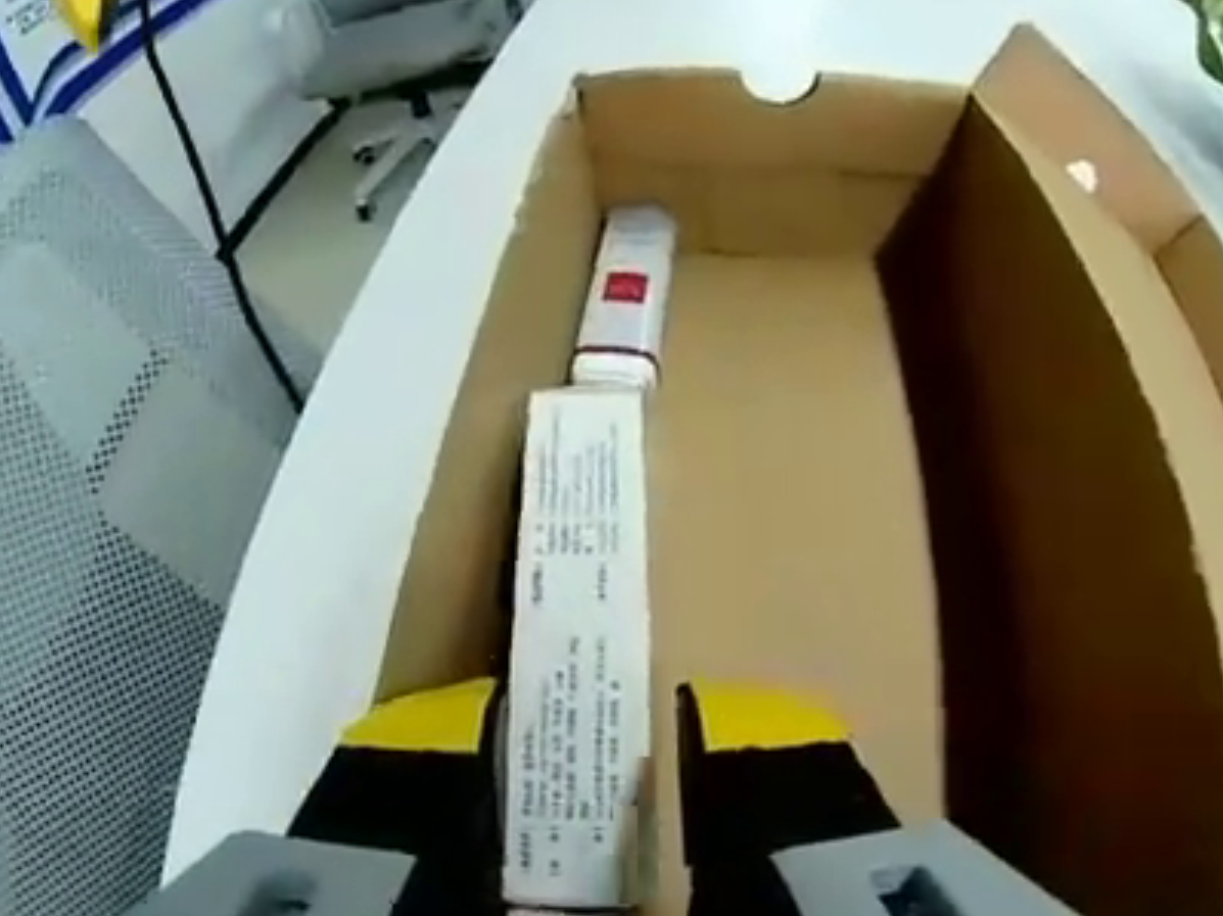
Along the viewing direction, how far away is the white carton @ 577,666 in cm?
11
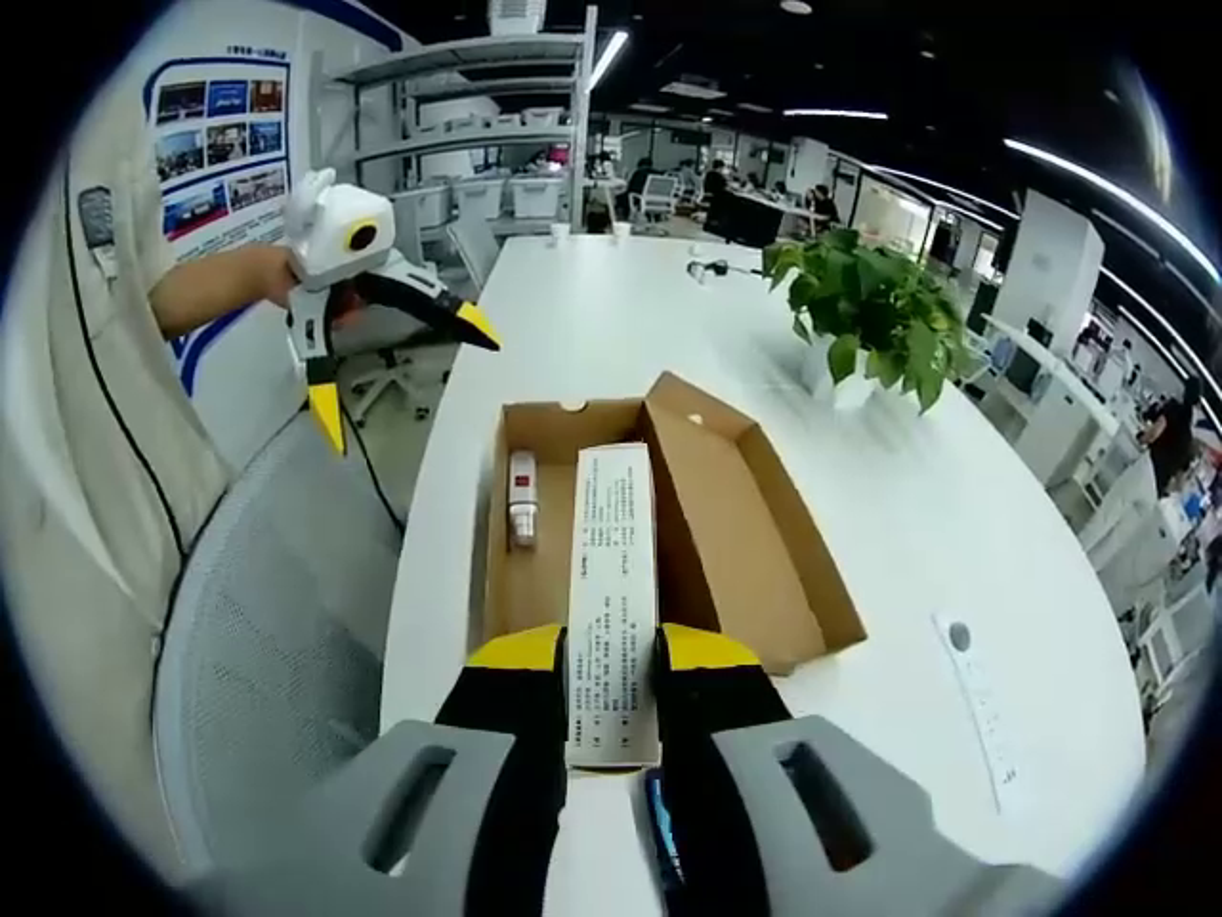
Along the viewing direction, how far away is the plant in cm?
45
